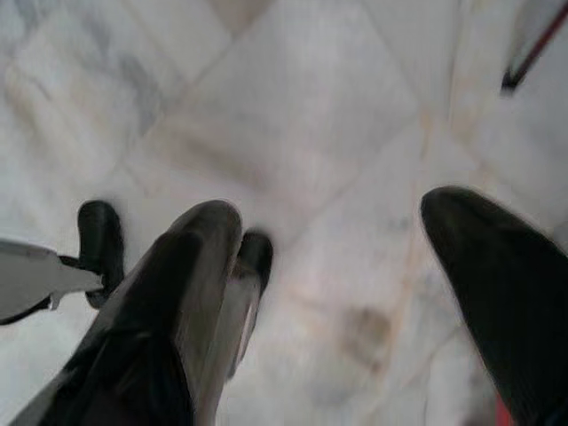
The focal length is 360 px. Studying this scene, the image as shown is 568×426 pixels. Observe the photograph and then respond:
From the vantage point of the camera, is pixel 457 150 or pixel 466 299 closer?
pixel 466 299

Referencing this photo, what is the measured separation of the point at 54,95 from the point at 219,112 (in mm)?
296

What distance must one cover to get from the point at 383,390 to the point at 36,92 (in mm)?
822

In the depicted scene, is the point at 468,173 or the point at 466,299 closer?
the point at 466,299

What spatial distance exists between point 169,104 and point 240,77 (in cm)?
13.4

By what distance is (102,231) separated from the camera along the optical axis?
0.62 m

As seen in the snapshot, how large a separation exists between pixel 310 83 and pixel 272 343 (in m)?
0.47

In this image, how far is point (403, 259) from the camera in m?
0.65

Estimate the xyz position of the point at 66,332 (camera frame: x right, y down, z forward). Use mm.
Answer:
(-410, 232, 676)

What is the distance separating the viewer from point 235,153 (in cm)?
64.2

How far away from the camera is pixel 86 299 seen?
670mm

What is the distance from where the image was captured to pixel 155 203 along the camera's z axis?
0.65m

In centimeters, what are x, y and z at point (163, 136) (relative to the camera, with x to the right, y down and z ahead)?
(-21.4, -12.8, 64.1)

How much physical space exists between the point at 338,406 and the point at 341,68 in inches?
23.92

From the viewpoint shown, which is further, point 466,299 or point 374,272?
point 374,272

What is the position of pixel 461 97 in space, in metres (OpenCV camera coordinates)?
(0.311, -0.196, 0.632)

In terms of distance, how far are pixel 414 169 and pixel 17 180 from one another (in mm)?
711

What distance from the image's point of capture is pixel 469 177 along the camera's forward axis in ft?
2.10

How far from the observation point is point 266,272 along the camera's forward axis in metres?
0.64

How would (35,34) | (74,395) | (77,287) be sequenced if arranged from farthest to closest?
(35,34), (77,287), (74,395)

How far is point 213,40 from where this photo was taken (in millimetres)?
629

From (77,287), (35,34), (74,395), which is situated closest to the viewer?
(74,395)

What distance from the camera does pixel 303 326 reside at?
66.0cm
